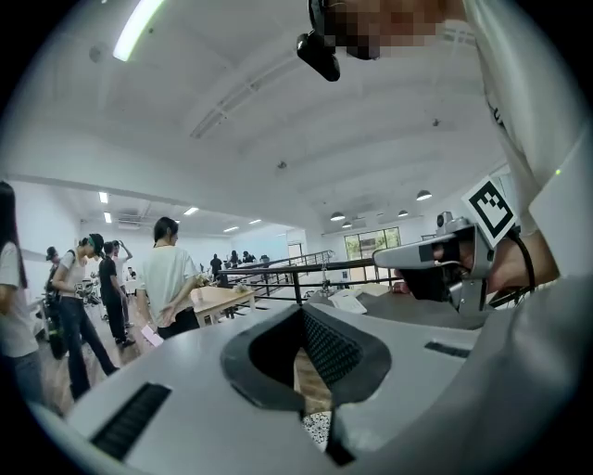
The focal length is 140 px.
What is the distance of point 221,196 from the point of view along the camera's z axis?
8.523ft

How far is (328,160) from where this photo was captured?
12.402 ft

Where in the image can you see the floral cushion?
[317,426]

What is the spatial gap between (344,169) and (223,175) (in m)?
3.593

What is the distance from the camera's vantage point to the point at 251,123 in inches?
87.86

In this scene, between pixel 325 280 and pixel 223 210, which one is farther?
pixel 223 210

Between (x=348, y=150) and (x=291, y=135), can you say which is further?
(x=348, y=150)

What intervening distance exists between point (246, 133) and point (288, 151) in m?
1.193

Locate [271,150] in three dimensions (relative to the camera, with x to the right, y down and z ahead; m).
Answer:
(-0.647, -2.109, 3.132)

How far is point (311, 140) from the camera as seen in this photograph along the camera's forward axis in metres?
2.953

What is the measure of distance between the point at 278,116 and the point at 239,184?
1.696 meters

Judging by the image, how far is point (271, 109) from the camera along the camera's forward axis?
6.569 ft

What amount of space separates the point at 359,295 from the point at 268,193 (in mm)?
3674

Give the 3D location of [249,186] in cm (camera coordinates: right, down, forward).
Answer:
(-120.5, -123.9, 334.9)

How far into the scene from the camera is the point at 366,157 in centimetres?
361.2

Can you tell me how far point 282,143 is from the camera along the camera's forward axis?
115.55 inches

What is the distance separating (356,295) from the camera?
1095 mm

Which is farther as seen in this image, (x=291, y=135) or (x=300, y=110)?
(x=291, y=135)
